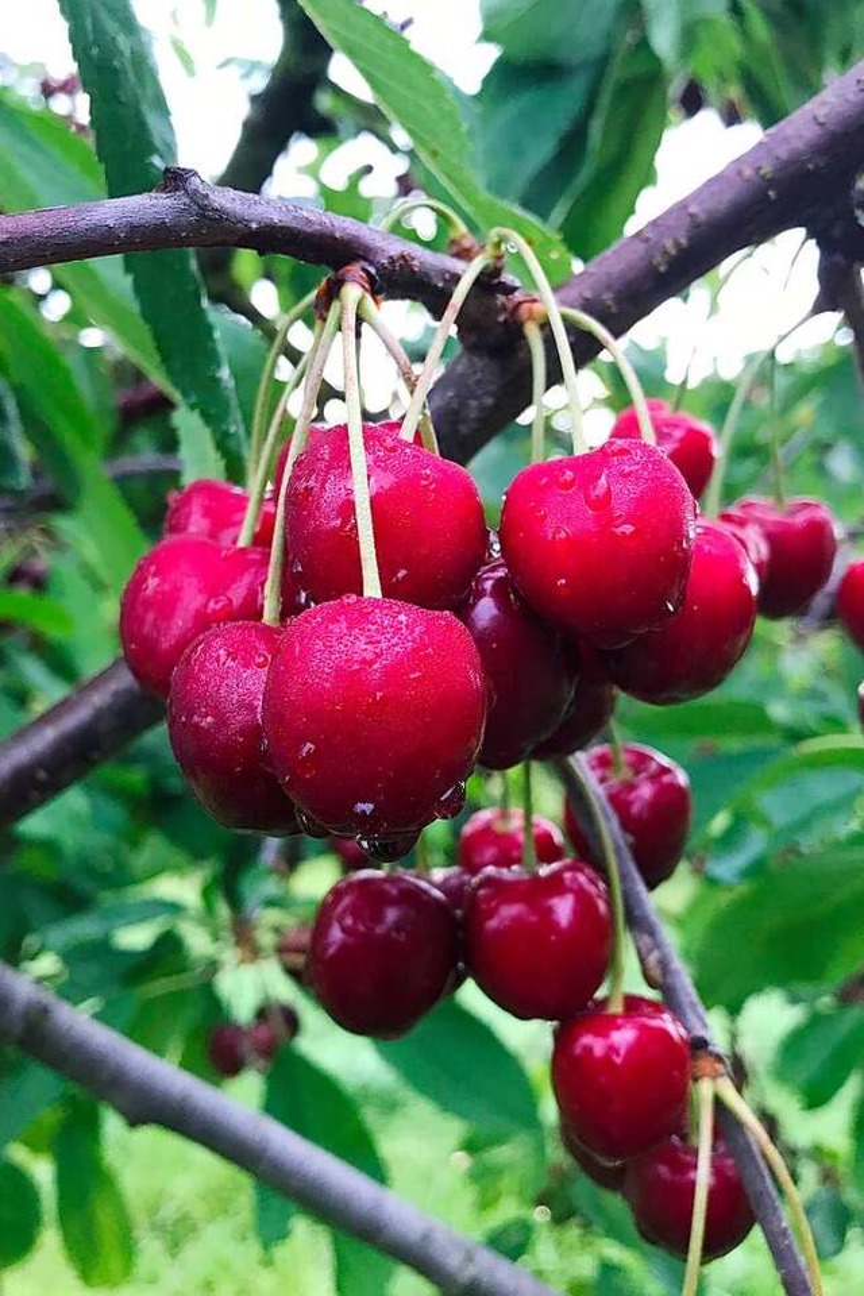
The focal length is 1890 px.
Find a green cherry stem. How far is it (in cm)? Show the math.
Pixel: (292, 456)
Endpoints: (265, 621), (335, 303)
Span in the image = sqrt((335 - 265)^2 + (621 - 303)^2) = 326 px
Physical span: about 3.5 cm
Depth = focal length * physical span / span in the image = 1890 * 3.5 / 326 = 20.3 cm
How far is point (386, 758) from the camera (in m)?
0.180
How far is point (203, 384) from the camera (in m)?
0.240
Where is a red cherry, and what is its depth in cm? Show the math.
Pixel: (375, 714)
Endpoints: (365, 839), (378, 598)
Span in the image = sqrt((378 - 365)^2 + (839 - 598)^2) = 241 px
Physical span: about 2.3 cm
Depth = focal length * physical span / span in the image = 1890 * 2.3 / 241 = 18.0 cm
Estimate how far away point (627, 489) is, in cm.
19.9
